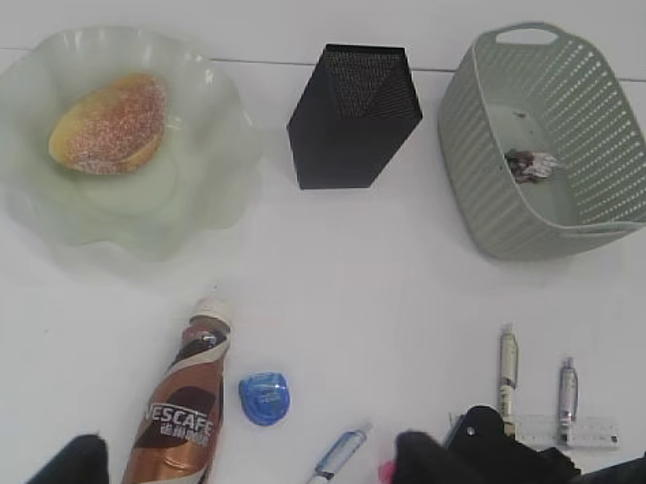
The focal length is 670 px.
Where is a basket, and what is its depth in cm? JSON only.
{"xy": [552, 96], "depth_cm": 69.1}
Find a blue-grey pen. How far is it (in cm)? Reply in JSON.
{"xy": [349, 442], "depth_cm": 53.3}
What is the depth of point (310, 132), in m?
0.583
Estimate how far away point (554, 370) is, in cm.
60.8
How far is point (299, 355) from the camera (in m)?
0.560
